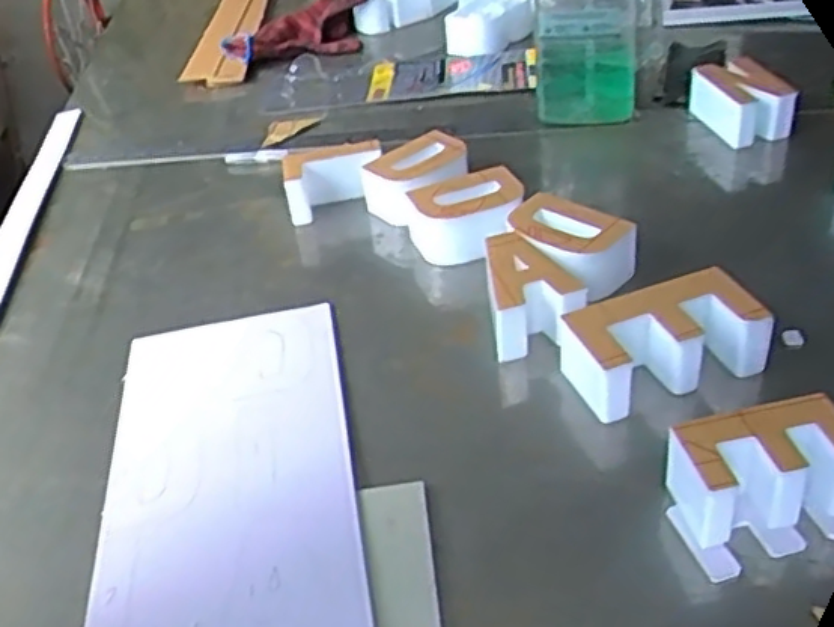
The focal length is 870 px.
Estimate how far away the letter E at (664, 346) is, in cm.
53.1
